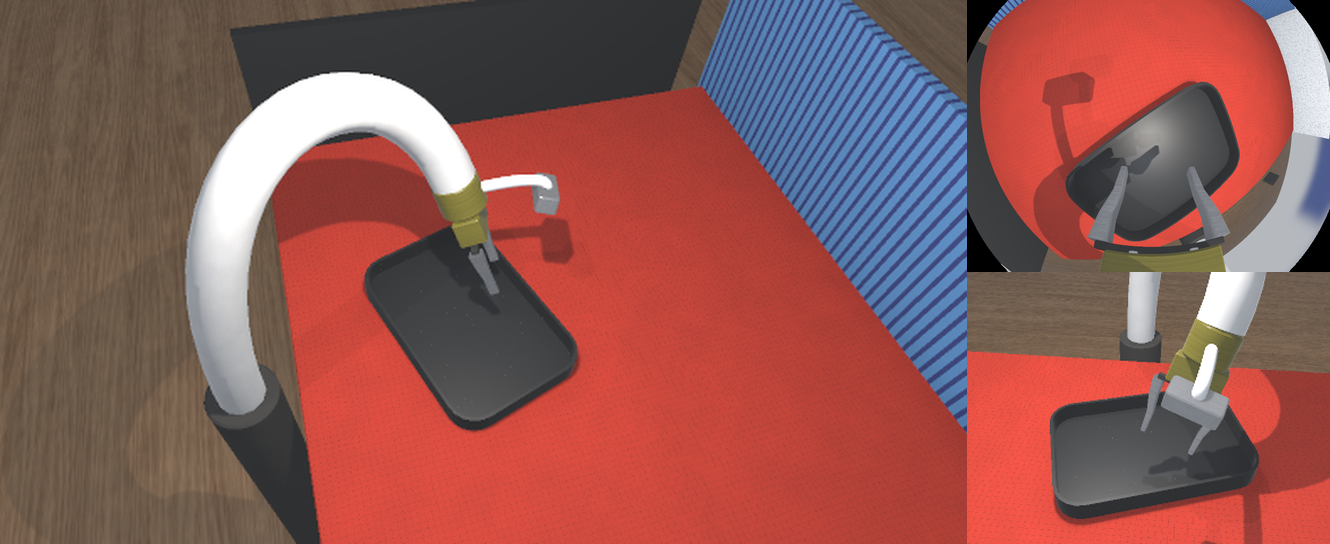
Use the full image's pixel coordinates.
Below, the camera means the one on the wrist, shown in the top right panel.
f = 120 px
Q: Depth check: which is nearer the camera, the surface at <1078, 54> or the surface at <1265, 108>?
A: the surface at <1078, 54>
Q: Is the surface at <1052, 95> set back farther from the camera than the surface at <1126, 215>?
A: no
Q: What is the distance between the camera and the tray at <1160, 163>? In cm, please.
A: 18.7cm
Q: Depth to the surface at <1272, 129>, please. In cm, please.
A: 28.2cm
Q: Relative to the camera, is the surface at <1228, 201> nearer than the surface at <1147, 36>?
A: no
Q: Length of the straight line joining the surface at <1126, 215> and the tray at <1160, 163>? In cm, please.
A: 11.9cm
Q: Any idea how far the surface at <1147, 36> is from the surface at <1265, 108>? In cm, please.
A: 39.2cm
